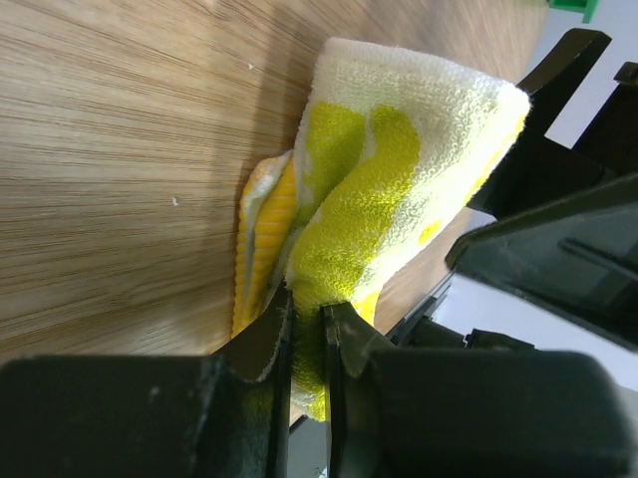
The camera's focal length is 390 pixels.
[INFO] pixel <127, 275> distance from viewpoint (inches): 3.9
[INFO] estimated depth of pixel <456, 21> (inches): 10.2
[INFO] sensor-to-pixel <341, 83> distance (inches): 4.3
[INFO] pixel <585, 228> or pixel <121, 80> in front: pixel <121, 80>
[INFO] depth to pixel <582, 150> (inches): 7.7
